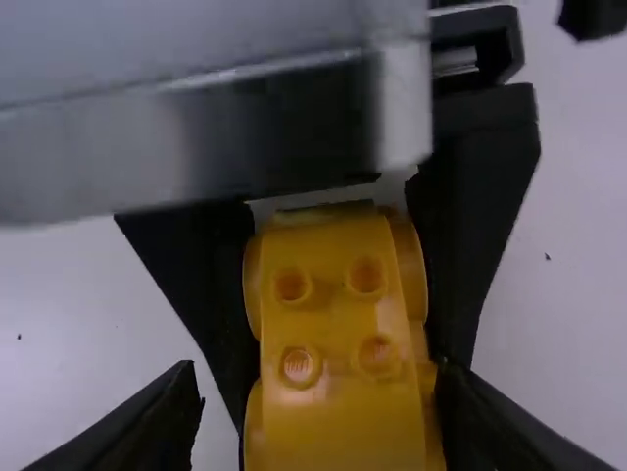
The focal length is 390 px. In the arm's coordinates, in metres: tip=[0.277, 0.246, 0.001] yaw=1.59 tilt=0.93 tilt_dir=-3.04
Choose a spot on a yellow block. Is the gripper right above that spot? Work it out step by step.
Yellow block: at (333, 324)
Spot straight below the gripper: (317, 381)
Gap right in the picture ≈ 0.005 m
Gap up in the picture ≈ 0.011 m
Picture right, in the arm's axes = (cos(yaw), sin(yaw)) = (cos(1.59), sin(1.59)) = (-0.019, 1.000)
Picture up, in the arm's axes = (-sin(yaw), cos(yaw)) = (-1.000, -0.019)
Move = gap right × picture right + gap up × picture up = 0.005 × (-0.019, 1.000) + 0.011 × (-1.000, -0.019) = (-0.011, 0.005) m
Goal = tip + move = (0.277, 0.246) + (-0.011, 0.005) = (0.266, 0.251) m
Distance to move = √((-0.011)² + 0.005²) = 0.012 m
Lined up (within 0.02 m)? 0.012 < 0.02, so yes
